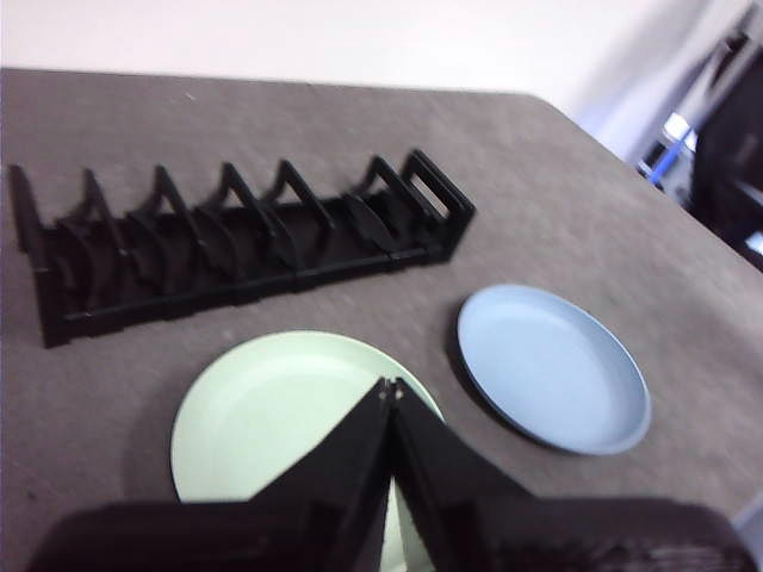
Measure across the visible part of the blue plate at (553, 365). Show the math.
Actual size ≈ 20.2 cm
Edges: (461, 308), (643, 435)
Apparent size = √((643 − 461)² + (435 − 308)²) = 222 px
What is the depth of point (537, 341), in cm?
57.0
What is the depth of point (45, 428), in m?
0.353
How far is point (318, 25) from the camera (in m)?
0.789
